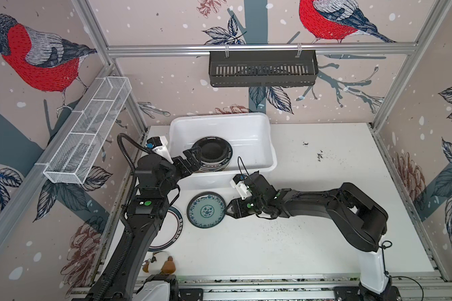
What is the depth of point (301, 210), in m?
0.655
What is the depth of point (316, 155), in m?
1.137
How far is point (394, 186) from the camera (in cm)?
102.0
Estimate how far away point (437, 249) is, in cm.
88.9
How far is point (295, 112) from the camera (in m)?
1.247
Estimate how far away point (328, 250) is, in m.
0.844
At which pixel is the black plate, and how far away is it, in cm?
(217, 146), 111.4 cm
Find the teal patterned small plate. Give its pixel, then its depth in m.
(206, 209), 0.951 m
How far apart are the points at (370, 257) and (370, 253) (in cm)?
2.7
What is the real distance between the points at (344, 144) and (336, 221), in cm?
71.6
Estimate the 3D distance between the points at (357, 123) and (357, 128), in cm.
2.5
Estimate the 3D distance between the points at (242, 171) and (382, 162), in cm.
66.8
